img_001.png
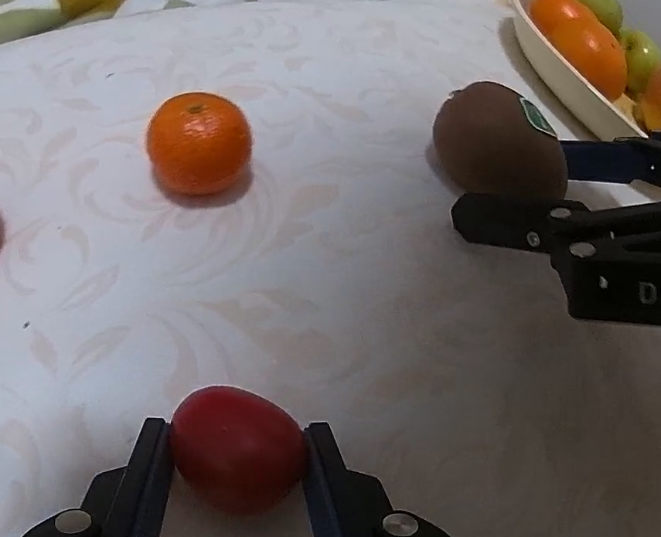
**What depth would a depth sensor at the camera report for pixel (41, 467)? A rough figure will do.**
4 inches.

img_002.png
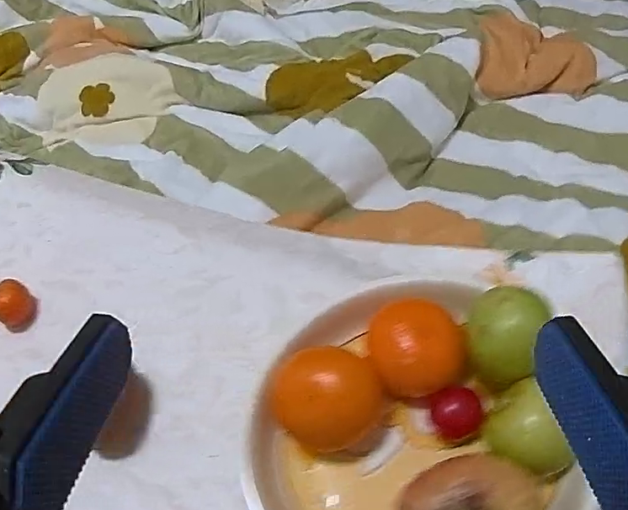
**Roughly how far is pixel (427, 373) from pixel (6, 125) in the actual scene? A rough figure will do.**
35 inches.

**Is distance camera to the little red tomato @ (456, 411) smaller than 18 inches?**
Yes.

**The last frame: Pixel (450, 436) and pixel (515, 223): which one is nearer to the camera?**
Pixel (450, 436).

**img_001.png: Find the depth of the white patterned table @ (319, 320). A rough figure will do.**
6 inches.

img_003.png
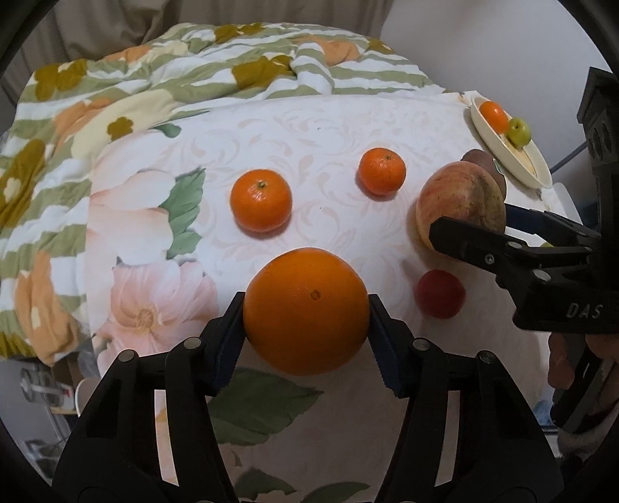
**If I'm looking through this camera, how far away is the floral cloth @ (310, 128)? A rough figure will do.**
8 inches.

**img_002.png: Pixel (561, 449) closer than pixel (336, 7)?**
Yes.

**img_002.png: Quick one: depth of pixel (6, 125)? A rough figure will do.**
32 inches.

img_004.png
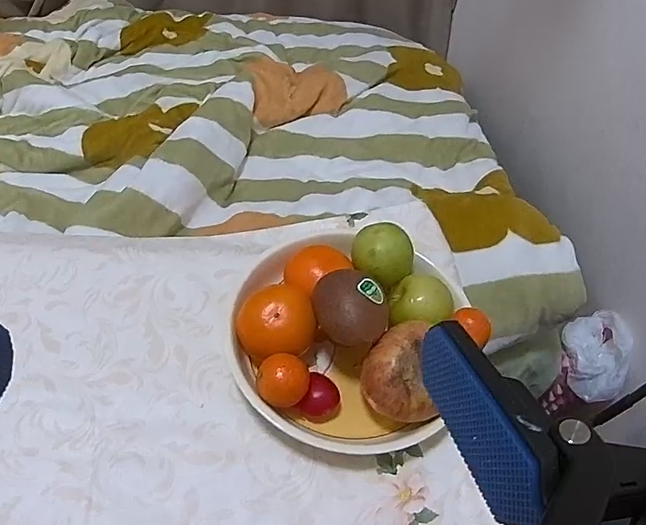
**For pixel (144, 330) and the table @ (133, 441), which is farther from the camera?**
Pixel (144, 330).

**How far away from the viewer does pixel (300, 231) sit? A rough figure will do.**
19 inches.

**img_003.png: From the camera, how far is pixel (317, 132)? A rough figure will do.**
8 inches.

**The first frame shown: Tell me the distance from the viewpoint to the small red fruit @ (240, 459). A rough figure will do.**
4 inches.

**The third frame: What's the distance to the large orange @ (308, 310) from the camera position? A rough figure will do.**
3 inches.

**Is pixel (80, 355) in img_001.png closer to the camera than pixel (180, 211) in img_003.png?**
Yes.

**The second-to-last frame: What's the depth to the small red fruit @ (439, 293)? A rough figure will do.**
5 inches.

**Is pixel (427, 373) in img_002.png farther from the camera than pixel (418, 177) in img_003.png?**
Yes.

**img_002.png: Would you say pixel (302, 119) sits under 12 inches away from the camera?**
No.

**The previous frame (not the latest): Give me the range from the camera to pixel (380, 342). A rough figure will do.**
3 inches.

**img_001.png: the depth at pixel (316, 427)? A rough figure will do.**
4 inches.

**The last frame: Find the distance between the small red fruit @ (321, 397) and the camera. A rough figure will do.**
13 inches.

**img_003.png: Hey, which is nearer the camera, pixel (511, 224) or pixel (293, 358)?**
Pixel (293, 358).

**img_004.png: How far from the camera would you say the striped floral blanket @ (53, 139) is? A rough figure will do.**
29 inches.

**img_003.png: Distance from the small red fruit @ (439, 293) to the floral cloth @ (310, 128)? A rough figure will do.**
7 inches.

